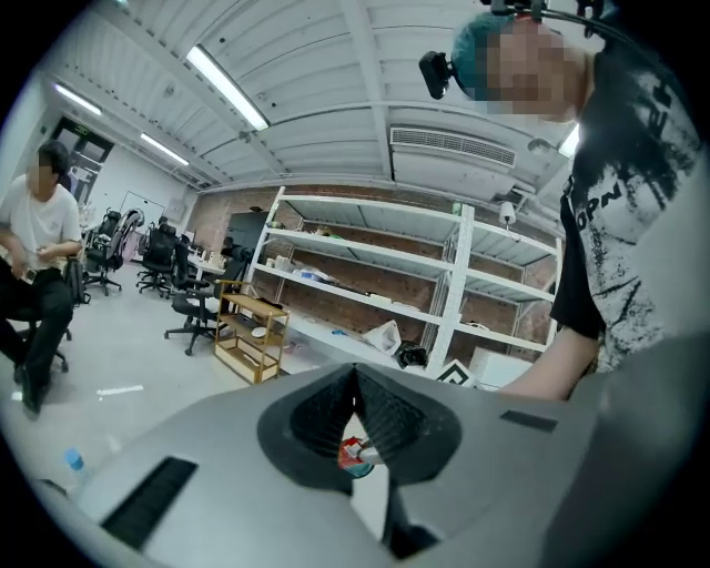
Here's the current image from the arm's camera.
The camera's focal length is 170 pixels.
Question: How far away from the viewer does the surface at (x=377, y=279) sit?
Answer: Close to 200.1 cm.

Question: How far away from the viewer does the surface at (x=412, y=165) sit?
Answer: Close to 160.0 cm.

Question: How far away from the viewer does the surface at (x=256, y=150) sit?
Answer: Close to 203.1 cm.

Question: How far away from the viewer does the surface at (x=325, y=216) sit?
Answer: Close to 207.4 cm.

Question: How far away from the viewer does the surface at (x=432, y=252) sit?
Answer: Close to 185.1 cm.

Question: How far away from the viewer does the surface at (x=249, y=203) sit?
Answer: Close to 287.2 cm.

